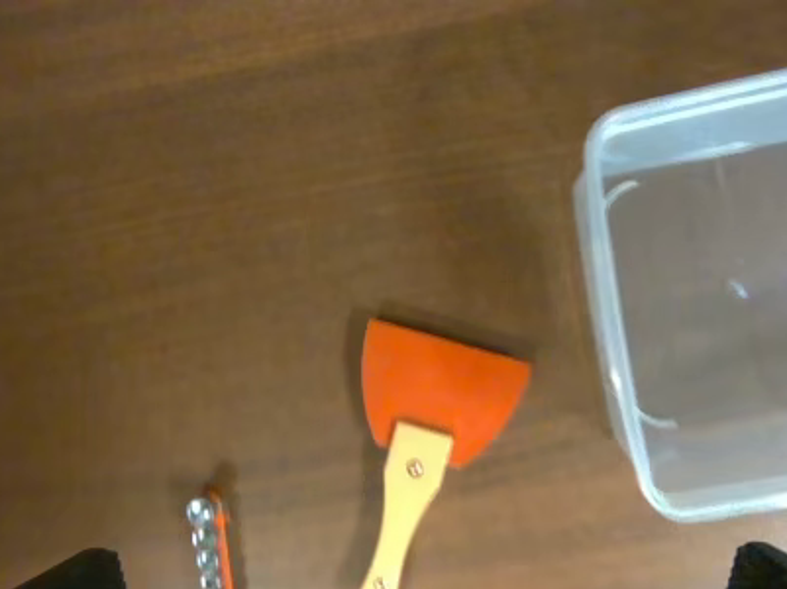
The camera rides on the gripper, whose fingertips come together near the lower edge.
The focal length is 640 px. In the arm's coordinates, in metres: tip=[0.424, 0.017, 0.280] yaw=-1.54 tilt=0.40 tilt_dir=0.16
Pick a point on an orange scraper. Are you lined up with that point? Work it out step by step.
Orange scraper: at (444, 389)
Where the gripper would land: (457, 386)
Offset right in the image ≈ -0.008 m
Offset up in the image ≈ -0.003 m
Image right, in the arm's axes = (cos(yaw), sin(yaw)) = (cos(-1.54), sin(-1.54)) = (0.031, -1.000)
Image up, in the arm's axes = (-sin(yaw), cos(yaw)) = (1.000, 0.031)
Move = offset right × image right + offset up × image up = -0.008 × (0.031, -1.000) + (-0.003) × (1.000, 0.031) = (-0.003, 0.008) m
Target = tip + move = (0.424, 0.017) + (-0.003, 0.008) = (0.421, 0.025) m
Distance to move = √((-0.003)² + 0.008²) = 0.009 m
Lined up (within 0.02 m)? 0.009 < 0.02, so yes
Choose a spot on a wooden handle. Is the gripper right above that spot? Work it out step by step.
Wooden handle: at (419, 452)
Where the gripper would land: (457, 386)
Offset right in the image ≈ -0.022 m
Offset up in the image ≈ -0.039 m
Image right, in the arm's axes = (cos(yaw), sin(yaw)) = (cos(-1.54), sin(-1.54)) = (0.031, -1.000)
Image up, in the arm's axes = (-sin(yaw), cos(yaw)) = (1.000, 0.031)
Move = offset right × image right + offset up × image up = -0.022 × (0.031, -1.000) + (-0.039) × (1.000, 0.031) = (-0.040, 0.021) m
Target = tip + move = (0.424, 0.017) + (-0.040, 0.021) = (0.384, 0.038) m
Distance to move = √((-0.040)² + 0.021²) = 0.045 m
Lined up (within 0.02 m)? 0.045 ≥ 0.02, so no
